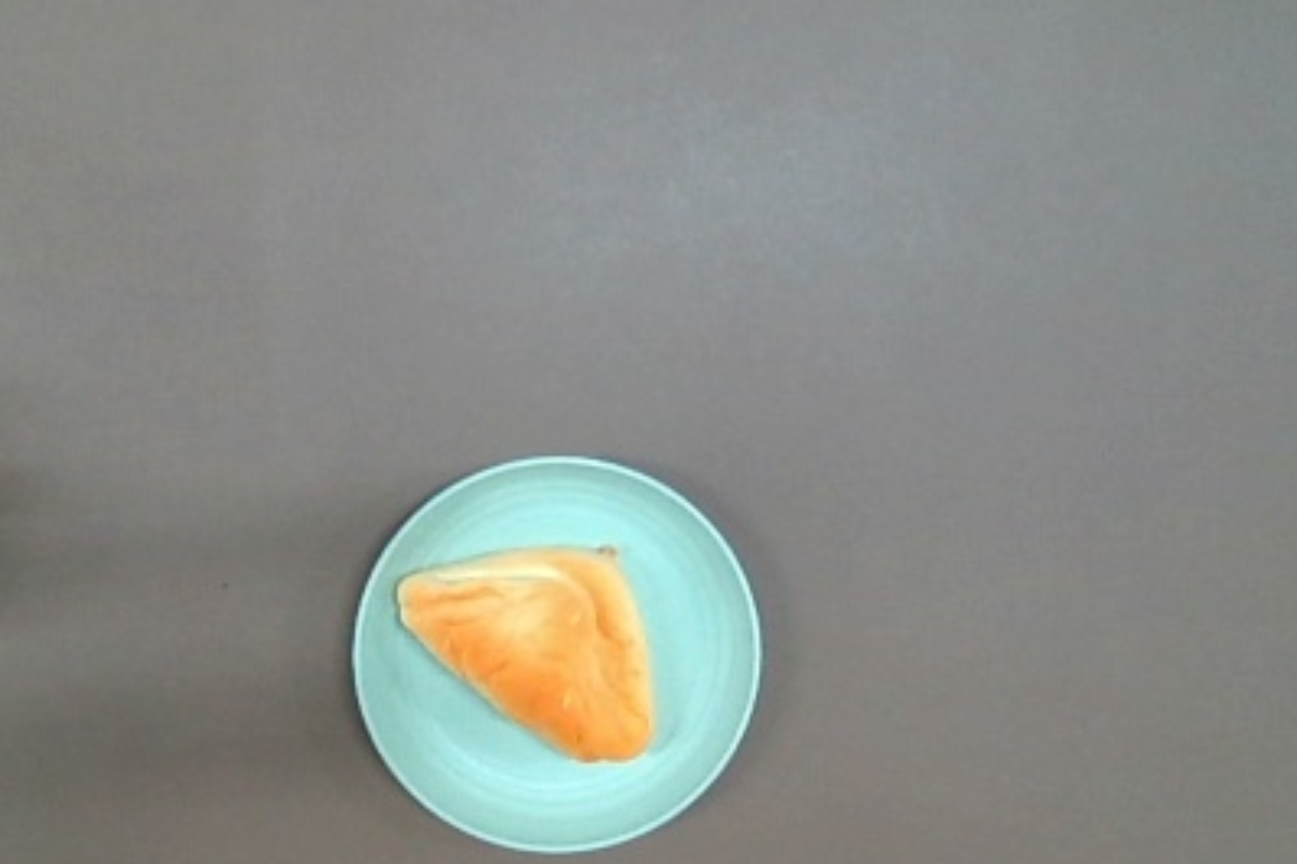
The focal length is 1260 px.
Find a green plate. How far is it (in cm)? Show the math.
Pixel: (676, 679)
Opposite edges: (353, 653), (757, 653)
Size in the image = 757 − 353 = 404 px
Physical size ≈ 19.9 cm
Depth = focal length × physical size / size in the image = 1260 × 19.9 / 404 = 62.1 cm
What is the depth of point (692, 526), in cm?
61.8
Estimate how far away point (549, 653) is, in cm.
59.3
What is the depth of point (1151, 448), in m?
0.631
